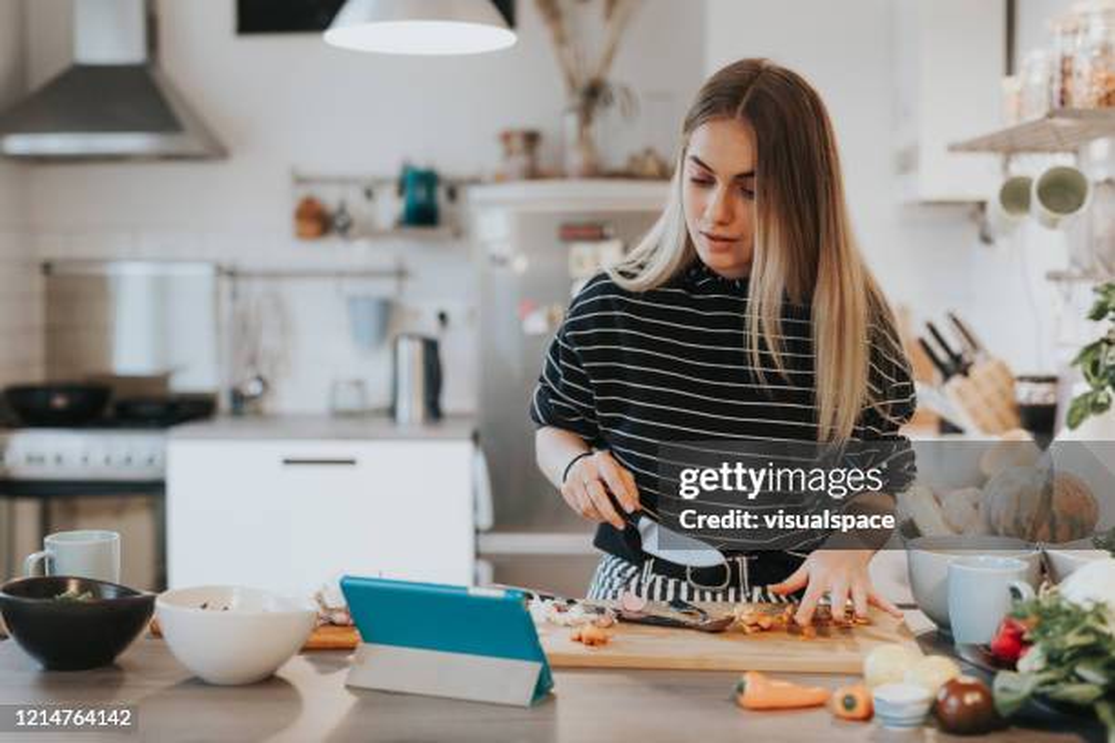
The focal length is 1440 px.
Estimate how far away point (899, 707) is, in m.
1.505
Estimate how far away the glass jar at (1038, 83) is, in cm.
308.8
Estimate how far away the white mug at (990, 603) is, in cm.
173.8
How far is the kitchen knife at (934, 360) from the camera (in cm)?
369.3
